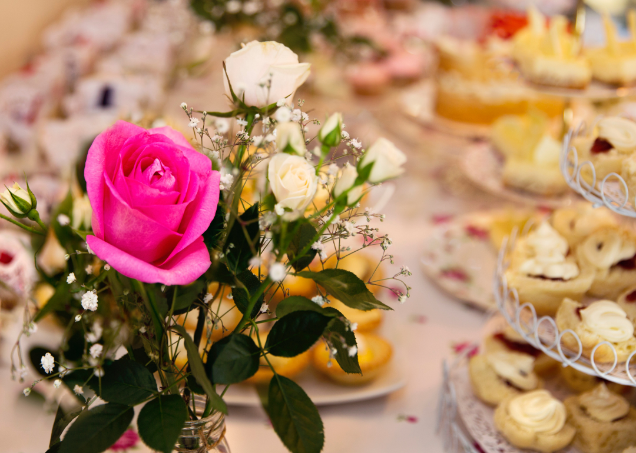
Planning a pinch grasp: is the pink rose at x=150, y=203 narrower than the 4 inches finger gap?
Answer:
yes
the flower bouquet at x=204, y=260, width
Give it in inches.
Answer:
7.1 inches
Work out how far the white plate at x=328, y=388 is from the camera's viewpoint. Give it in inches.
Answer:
25.7 inches
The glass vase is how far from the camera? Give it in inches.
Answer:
18.9 inches
